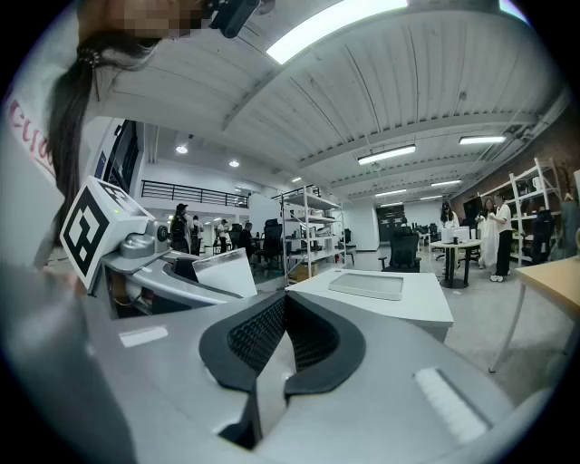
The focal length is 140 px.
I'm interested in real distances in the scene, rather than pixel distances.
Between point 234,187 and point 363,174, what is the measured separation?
6.37 m

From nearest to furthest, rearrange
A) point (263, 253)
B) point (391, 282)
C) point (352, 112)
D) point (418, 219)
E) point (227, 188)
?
point (391, 282), point (352, 112), point (263, 253), point (418, 219), point (227, 188)

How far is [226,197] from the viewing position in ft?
21.72

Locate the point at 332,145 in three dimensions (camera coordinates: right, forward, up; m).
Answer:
(0.764, 2.277, 1.561)

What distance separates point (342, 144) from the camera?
2221 mm

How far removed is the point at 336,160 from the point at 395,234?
2039 millimetres

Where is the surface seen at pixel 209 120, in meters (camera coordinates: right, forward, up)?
(-1.110, 1.401, 1.478)

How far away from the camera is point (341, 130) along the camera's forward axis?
1.87 m

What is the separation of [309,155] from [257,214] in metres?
4.88

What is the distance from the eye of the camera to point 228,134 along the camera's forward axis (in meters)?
1.58

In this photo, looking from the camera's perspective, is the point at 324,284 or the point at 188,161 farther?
the point at 188,161

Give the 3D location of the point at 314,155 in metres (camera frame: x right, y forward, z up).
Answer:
(0.479, 2.564, 1.490)

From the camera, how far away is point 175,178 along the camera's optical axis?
4779 mm

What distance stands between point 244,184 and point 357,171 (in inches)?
238.82

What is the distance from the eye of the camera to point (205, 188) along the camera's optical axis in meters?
5.86

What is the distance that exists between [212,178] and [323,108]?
254.67 inches

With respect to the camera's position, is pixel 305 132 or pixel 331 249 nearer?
pixel 305 132

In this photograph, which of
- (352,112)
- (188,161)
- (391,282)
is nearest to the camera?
(391,282)

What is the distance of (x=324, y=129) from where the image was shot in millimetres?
1875

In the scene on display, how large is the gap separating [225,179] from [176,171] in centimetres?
246.8

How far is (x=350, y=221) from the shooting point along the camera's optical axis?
217.97 inches

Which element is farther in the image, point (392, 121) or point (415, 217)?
point (415, 217)

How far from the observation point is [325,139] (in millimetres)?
2118
